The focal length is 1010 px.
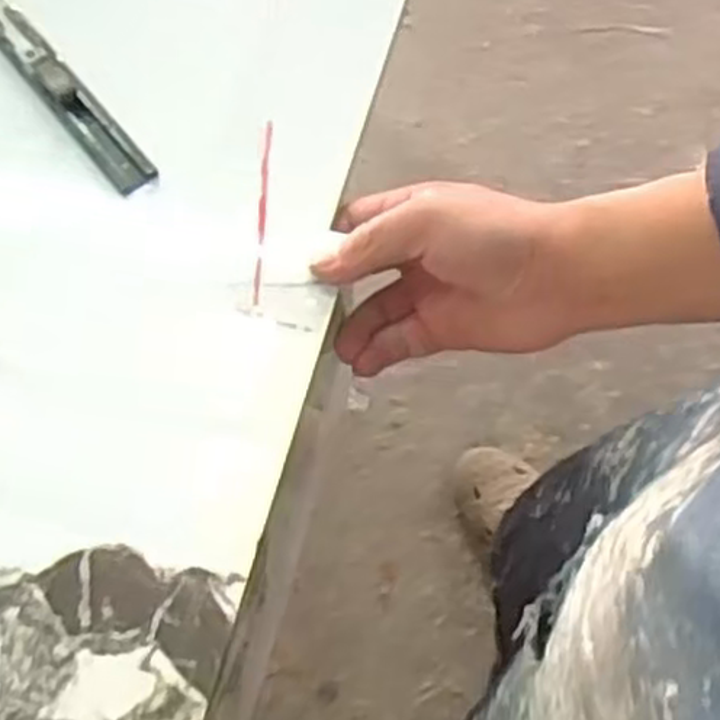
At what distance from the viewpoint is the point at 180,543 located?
16.53 inches

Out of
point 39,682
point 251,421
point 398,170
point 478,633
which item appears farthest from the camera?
point 398,170

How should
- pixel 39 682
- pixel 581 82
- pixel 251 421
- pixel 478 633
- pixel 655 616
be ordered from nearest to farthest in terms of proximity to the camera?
pixel 655 616, pixel 39 682, pixel 251 421, pixel 478 633, pixel 581 82

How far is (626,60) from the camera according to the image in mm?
1812

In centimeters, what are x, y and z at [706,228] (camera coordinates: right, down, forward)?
(14.5, -5.5, 41.5)

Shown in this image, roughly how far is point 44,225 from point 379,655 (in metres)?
0.92

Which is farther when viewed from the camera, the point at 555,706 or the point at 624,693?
the point at 555,706

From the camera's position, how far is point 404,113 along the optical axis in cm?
168.3

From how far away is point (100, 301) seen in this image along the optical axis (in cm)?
47.3

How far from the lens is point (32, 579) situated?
411 mm

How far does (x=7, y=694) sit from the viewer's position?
392 millimetres

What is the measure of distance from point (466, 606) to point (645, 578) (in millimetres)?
1011

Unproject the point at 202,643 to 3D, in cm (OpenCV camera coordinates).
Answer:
(-6.1, 11.1, 40.2)

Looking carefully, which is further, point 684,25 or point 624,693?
point 684,25

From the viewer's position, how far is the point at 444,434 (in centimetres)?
142.4

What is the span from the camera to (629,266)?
43.5cm

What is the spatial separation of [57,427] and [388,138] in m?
1.27

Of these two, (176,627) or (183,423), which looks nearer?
(176,627)

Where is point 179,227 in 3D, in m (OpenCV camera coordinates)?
(-0.087, -0.064, 0.491)

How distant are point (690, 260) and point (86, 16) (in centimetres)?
34.1

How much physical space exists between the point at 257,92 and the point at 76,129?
0.309ft

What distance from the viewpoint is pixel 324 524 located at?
137.4 cm

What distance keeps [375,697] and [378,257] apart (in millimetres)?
916
